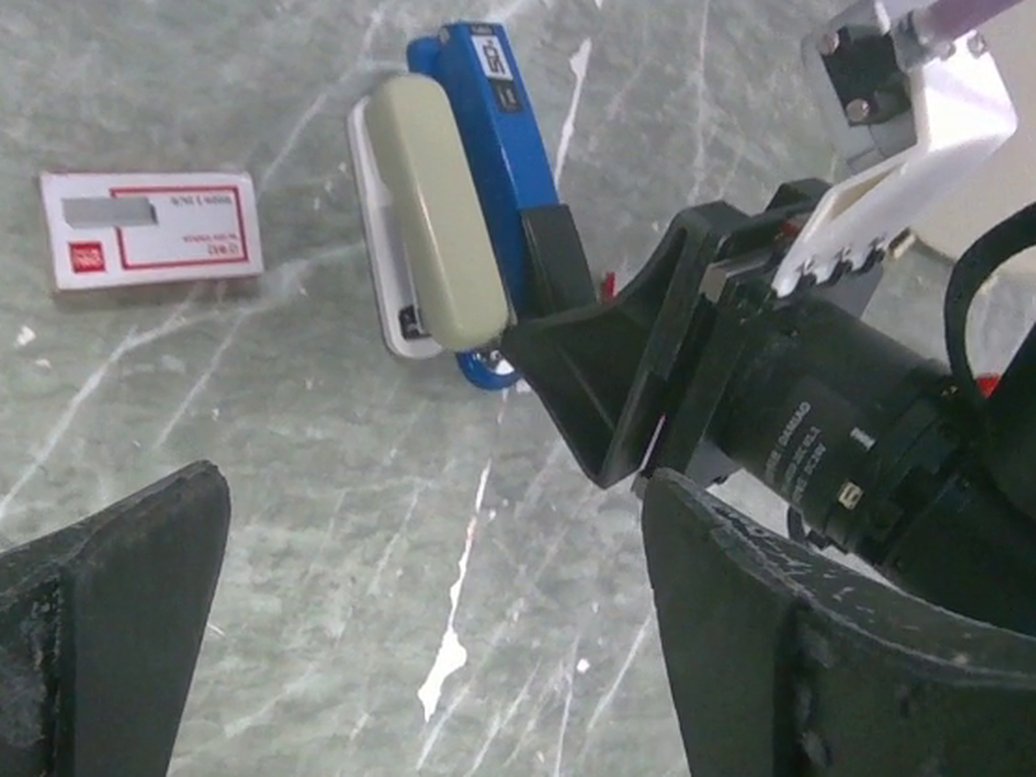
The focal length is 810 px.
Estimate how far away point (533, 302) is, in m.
0.310
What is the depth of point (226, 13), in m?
0.298
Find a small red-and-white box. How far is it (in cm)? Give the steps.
Pixel: (144, 226)
Opposite edges: (50, 233), (256, 216)
Apparent size = sqrt((256 - 50)^2 + (233 - 216)^2) = 207 px
True size: about 6.7 cm
Depth = focal length * true size / apparent size = 810 * 6.7 / 207 = 26.2 cm
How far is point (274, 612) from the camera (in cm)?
30.8
